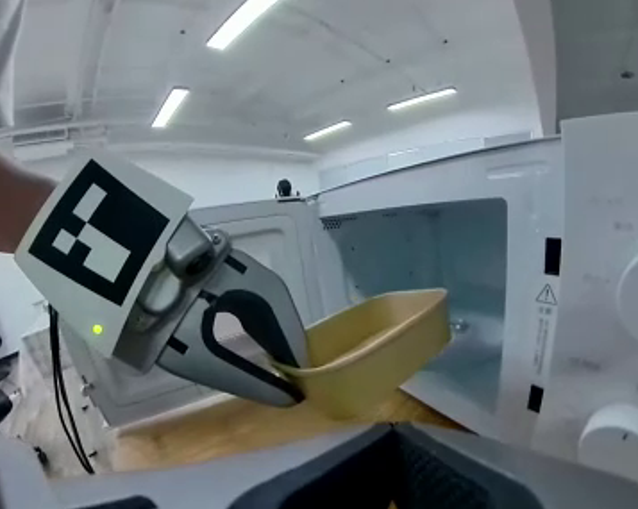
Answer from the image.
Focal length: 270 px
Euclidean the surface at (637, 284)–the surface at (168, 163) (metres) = 5.76
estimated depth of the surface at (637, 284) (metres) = 0.05
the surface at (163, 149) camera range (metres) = 4.73
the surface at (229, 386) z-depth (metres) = 0.17
